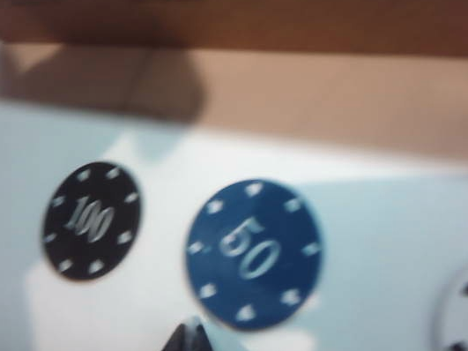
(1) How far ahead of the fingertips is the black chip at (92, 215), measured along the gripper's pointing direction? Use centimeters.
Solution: Something like 4.1 centimeters.
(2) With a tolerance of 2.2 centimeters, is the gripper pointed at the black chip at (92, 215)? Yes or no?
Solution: No
